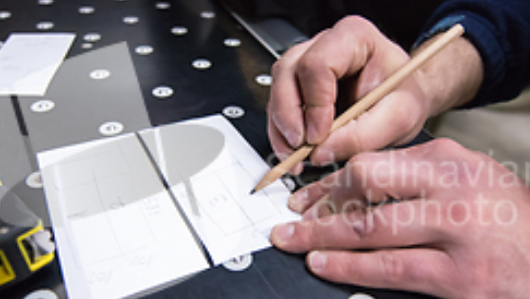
Operator: Any idea how far the spot at pixel (77, 212) is from the white paper sheet @ (153, 212)? (Unit: millimeters) Just the number.
Robot: 43
Operator: Please tell me the depth of the white paper sheet @ (153, 212) as seen from the camera. (Unit: millimeters) Just the number.
Robot: 292
Operator: Camera-to-spot at pixel (77, 212) range? (Unit: millimeters) Just the number.
Robot: 289
Operator: I'm wondering how far the spot at pixel (507, 271) is from the spot at pixel (408, 190). (Unit: millimeters) Just the number.
Robot: 60
